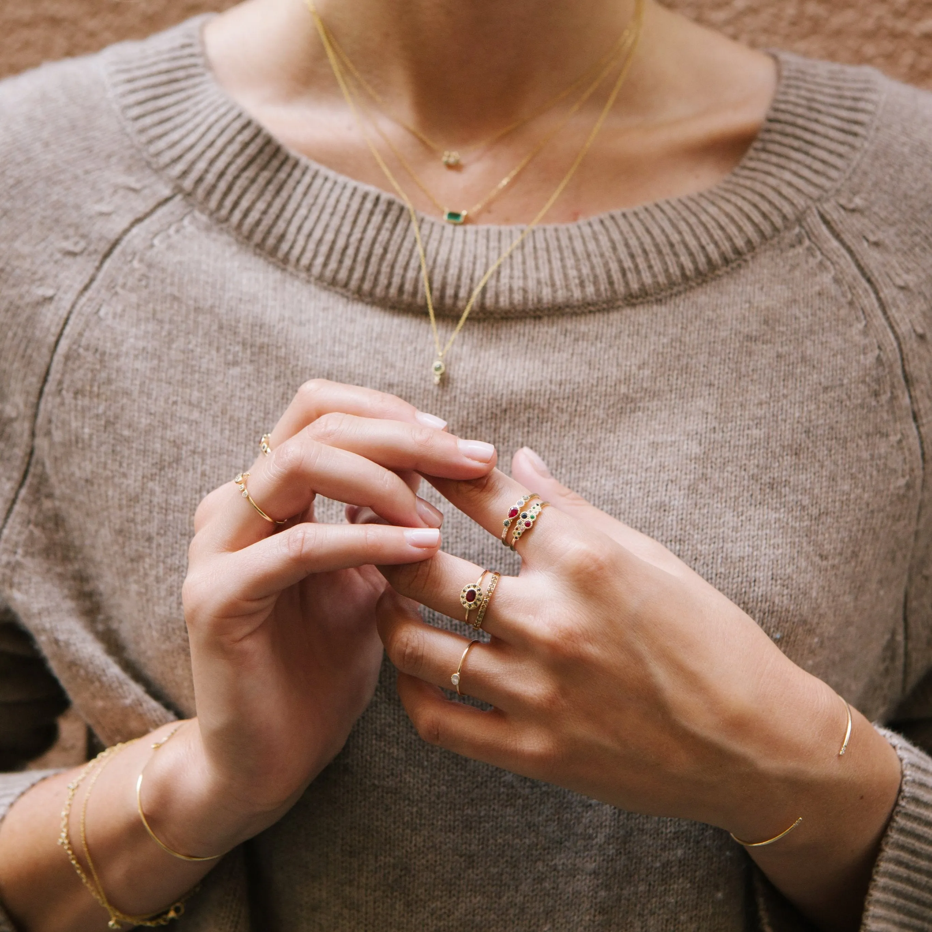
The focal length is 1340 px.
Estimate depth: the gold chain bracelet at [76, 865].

The camera is 474 mm from the gold chain bracelet at [76, 865].

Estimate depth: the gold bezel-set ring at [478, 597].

The camera is 409 mm from the gold bezel-set ring at [478, 597].

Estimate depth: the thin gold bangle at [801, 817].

The camera is 445 mm from the thin gold bangle at [801, 817].

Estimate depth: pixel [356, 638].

The camera is 450 mm from pixel [356, 638].

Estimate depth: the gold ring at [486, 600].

The camera is 409 mm from the gold ring at [486, 600].

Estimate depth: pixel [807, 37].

The camera is 606 mm from pixel [807, 37].

